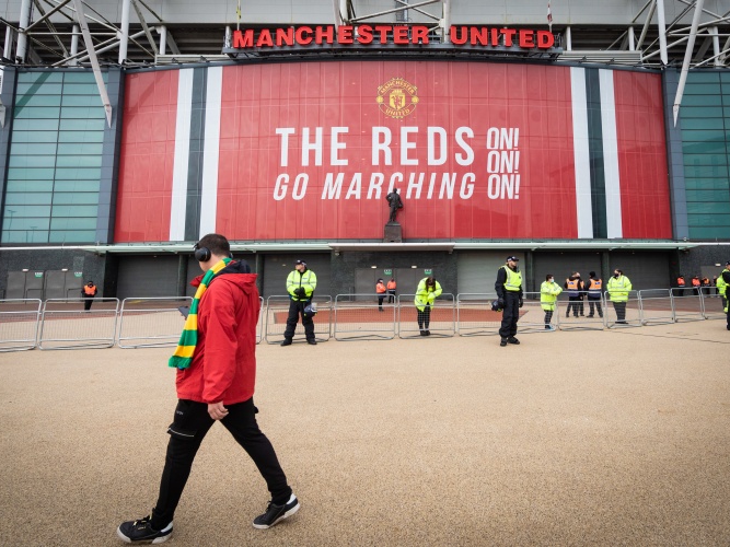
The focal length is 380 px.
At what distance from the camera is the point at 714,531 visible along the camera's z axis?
2189 mm

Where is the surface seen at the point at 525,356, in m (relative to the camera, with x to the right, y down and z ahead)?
(3.14, 1.61, 7.41)

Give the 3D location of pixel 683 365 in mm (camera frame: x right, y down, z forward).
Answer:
(5231, 1518, 6258)

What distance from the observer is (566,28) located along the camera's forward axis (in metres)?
28.2

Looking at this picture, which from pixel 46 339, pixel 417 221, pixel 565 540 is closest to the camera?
pixel 565 540

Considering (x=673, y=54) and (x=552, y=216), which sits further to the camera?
(x=673, y=54)

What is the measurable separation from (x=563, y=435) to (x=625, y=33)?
3704 centimetres

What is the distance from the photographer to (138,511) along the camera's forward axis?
249cm

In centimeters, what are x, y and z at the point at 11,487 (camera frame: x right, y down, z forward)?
(-259, 157, 275)

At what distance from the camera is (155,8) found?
92.3 ft

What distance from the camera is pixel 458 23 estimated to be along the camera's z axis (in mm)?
27939

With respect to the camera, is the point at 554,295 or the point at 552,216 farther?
the point at 552,216

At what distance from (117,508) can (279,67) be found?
2623 cm

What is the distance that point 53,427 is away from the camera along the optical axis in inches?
155

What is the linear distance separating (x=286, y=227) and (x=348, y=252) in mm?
4162

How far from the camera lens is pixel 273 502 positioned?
2.34 m

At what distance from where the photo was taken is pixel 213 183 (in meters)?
23.8

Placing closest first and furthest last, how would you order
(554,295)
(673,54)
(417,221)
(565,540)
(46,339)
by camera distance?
(565,540)
(46,339)
(554,295)
(417,221)
(673,54)

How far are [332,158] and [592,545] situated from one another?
75.9 feet

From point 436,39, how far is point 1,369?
31.1 m

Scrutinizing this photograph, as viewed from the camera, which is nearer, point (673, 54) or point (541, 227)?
point (541, 227)

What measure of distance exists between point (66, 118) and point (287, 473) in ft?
103

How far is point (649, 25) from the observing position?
28.0 metres
